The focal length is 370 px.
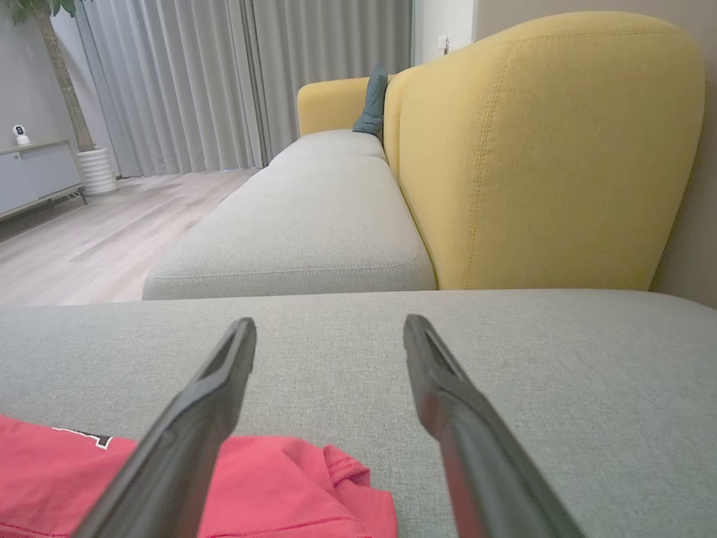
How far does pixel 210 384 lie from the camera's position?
0.08m

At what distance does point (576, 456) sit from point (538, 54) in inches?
18.03

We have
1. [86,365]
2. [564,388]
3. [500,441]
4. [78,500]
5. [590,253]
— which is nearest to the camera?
[500,441]

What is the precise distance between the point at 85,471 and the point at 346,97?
278.1cm

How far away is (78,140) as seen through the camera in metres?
2.93

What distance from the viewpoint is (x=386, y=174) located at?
1.29 m

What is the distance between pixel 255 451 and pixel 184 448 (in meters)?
0.17

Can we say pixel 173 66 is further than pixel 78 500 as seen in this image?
Yes

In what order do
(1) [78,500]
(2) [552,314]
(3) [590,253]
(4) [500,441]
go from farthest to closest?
(3) [590,253]
(2) [552,314]
(1) [78,500]
(4) [500,441]

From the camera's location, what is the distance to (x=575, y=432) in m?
0.27

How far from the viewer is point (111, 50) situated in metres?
3.33

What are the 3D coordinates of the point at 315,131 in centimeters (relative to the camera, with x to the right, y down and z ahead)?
(-32.5, -102.0, 279.2)

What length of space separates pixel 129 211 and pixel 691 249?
2862 millimetres

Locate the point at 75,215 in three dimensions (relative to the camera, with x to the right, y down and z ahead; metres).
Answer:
(-2.042, -0.395, 2.488)

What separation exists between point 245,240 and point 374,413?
534 mm

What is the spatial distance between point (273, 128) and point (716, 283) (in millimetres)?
3689

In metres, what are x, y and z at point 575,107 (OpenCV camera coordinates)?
(0.266, -0.197, 0.486)

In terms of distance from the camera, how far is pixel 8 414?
11.20 inches

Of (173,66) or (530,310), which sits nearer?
(530,310)

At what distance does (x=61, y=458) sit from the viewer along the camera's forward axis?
9.05 inches

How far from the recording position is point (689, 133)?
0.50 meters

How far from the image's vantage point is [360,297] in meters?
0.48
